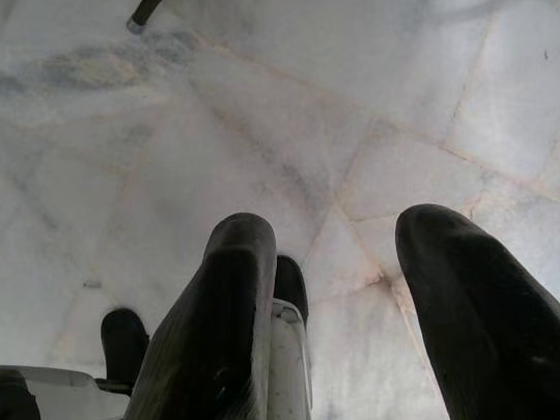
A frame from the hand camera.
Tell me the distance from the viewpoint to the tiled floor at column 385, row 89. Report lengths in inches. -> about 25.2 inches
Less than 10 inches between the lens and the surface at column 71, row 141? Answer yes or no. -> no
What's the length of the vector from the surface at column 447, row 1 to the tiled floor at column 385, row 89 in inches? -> about 6.5 inches
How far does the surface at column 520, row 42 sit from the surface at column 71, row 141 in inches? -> about 28.4 inches
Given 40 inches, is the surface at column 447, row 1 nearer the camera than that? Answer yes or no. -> yes
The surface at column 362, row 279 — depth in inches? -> about 24.9 inches
